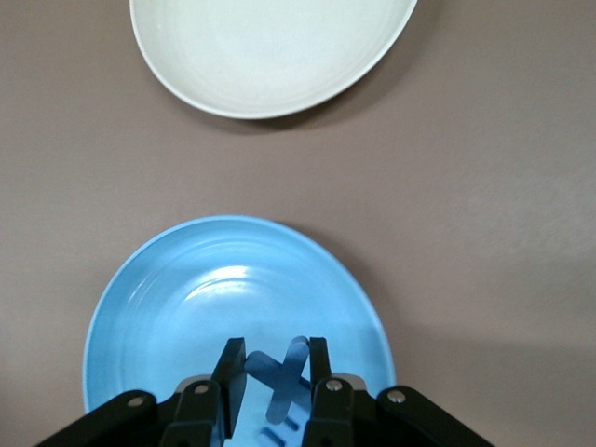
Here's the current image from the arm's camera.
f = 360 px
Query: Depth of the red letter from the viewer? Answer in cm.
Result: Not in view.
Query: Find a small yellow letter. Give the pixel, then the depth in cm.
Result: No small yellow letter in this image.
